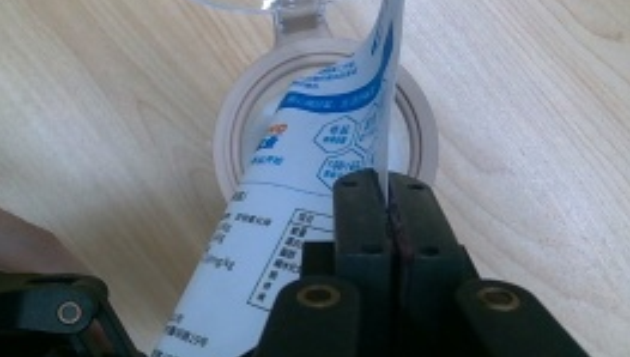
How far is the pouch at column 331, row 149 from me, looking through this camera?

148 mm

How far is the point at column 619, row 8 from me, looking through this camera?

280 mm

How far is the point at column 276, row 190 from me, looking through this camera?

147 mm

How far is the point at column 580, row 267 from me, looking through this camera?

269 mm

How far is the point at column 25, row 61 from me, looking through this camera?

280 mm

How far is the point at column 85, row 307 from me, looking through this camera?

120 mm

